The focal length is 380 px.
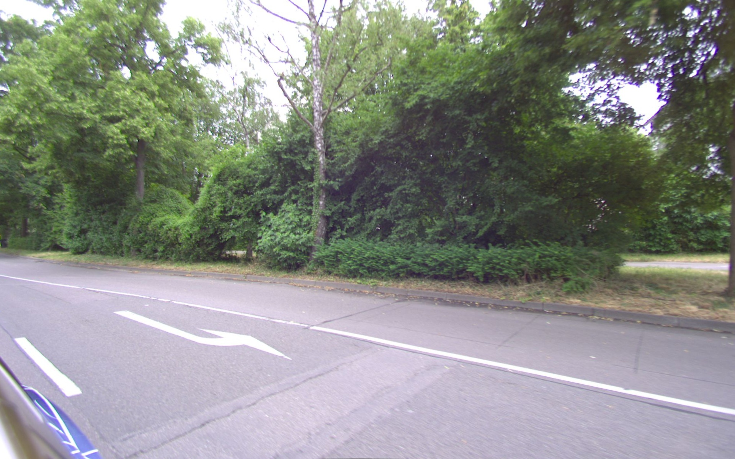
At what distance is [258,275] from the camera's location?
12.5 m

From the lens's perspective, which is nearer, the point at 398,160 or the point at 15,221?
the point at 398,160

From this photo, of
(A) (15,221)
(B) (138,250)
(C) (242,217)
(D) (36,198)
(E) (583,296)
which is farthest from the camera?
(A) (15,221)

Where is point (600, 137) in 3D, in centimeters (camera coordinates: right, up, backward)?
(593, 219, -948)

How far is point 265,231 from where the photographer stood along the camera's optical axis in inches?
514

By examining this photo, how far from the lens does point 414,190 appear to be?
9840 mm

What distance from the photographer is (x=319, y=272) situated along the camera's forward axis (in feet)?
37.2

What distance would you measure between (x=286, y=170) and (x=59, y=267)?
1437 cm

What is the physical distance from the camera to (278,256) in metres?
12.2

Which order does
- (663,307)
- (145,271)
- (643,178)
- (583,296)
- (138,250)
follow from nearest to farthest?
1. (663,307)
2. (583,296)
3. (643,178)
4. (145,271)
5. (138,250)

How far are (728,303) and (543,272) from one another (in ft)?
9.42

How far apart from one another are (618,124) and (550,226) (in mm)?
2993

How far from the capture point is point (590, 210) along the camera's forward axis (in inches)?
357

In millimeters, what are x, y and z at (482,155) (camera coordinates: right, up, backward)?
(2731, 1595, -8606)

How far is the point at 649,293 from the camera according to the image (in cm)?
736

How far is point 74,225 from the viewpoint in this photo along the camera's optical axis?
22194 mm

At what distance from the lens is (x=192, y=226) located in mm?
15553

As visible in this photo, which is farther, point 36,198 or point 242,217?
point 36,198

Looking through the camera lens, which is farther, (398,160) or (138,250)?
(138,250)

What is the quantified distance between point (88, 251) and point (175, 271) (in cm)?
1143

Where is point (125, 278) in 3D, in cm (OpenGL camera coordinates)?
(-879, -181, -1422)

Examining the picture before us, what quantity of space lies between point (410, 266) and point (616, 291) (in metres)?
4.34

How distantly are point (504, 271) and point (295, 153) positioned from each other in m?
7.11
